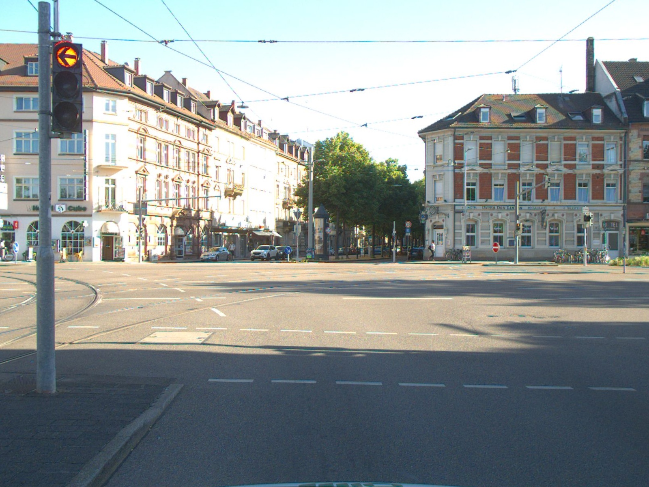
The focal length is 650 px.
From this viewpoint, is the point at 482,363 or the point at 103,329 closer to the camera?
the point at 482,363

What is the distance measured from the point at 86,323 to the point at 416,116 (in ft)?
48.4

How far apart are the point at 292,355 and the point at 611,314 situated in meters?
8.39

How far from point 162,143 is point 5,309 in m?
53.6

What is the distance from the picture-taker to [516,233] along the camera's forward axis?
53.2 metres

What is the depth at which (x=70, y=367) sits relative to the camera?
733 centimetres

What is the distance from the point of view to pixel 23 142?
56810 millimetres

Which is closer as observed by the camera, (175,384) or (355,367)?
(175,384)

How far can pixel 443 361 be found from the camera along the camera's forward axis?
8.30 m

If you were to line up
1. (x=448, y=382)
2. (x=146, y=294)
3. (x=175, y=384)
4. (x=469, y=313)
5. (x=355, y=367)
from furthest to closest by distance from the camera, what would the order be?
(x=146, y=294)
(x=469, y=313)
(x=355, y=367)
(x=448, y=382)
(x=175, y=384)

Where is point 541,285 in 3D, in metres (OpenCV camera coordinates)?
(7.26, 1.32, 22.04)

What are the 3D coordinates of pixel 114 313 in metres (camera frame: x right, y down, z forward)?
(-4.11, 1.31, 12.76)

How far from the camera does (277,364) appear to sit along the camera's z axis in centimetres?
793

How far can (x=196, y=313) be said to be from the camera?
12.9 metres

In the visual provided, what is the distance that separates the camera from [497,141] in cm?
5828

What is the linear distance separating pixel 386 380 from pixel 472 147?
53.3 metres

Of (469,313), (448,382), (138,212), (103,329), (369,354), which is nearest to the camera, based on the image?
(448,382)

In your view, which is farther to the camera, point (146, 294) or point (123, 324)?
point (146, 294)

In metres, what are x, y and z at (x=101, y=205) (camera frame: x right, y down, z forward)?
(-19.55, -3.12, 57.04)

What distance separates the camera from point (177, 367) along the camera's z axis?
24.7ft

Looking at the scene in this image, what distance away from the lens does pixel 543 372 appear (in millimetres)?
7846

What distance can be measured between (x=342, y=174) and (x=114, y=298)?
176 feet

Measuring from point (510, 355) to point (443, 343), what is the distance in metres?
1.13
